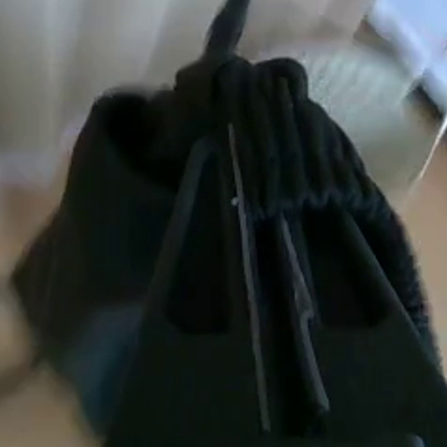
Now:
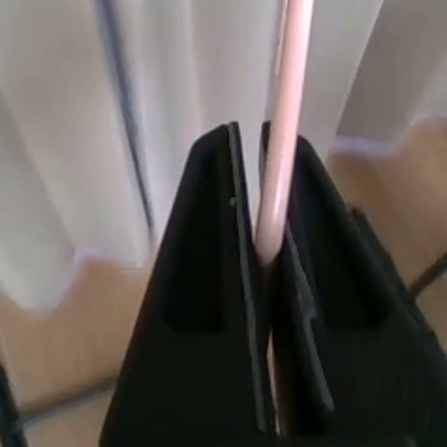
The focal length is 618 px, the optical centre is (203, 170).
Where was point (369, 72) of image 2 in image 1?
[78, 65]
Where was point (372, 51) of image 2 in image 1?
[76, 46]
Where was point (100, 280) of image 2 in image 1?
out of view
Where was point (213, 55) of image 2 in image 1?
out of view
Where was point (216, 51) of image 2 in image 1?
out of view
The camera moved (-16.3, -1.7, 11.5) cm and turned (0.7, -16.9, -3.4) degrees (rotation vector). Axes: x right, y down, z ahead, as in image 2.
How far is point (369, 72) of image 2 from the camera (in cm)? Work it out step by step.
Match in image 1: (78, 65)
Lens distortion: small
Corrected for the turn = (78, 65) rotated by (-0.7, 16.9, 3.4) degrees = (268, 72)
Parallax in x = 268 - 369 = -101 px
Pixels from centre = 268 - 203 = 65 px
Depth = (focal length · move right - pixels from centre · move ahead) / parallax = (618 · (-16.3) - 65 · 11.5) / (-101) = (-10073.4 - 747.5) / (-101) = -10820.9 / (-101) = 107.1 cm
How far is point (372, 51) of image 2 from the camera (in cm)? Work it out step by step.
Match in image 1: (76, 46)
Lens distortion: small
Corrected for the turn = (76, 46) rotated by (-0.7, 16.9, 3.4) degrees = (267, 54)
Parallax in x = 267 - 372 = -105 px
Pixels from centre = 267 - 203 = 64 px
Depth = (focal length · move right - pixels from centre · move ahead) / parallax = (618 · (-16.3) - 64 · 11.5) / (-105) = (-10073.4 - 736) / (-105) = -10809.4 / (-105) = 102.9 cm
